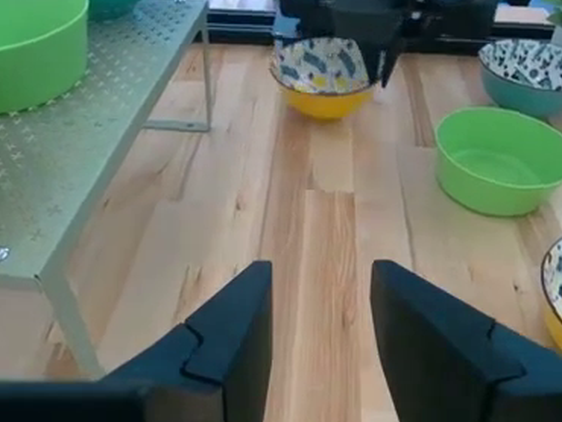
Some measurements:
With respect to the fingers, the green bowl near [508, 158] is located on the right.
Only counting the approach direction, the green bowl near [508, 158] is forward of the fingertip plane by 36.6 centimeters.
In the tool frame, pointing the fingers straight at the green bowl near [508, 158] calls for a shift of 21.0 centimeters right and 6.9 centimeters down.
